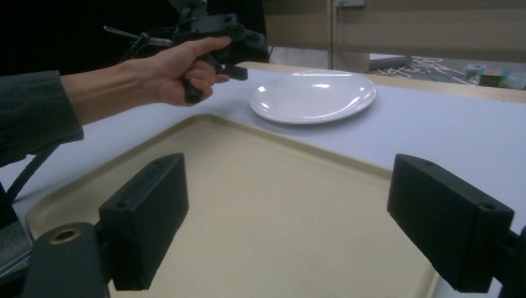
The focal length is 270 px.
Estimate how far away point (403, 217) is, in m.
0.095
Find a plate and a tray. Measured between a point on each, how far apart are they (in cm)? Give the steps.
Plate: at (313, 96), depth ≈ 45.6 cm
Tray: at (289, 232), depth ≈ 24.5 cm
Gap across the image ≈ 17.7 cm
Depth gap = 45.6 - 24.5 = 21.1 cm
Distance = sqrt(gap across the image^2 + depth gap^2) = sqrt(17.7^2 + 21.1^2) = 27.5 cm
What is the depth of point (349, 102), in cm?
41.4
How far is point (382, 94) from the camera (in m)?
0.423
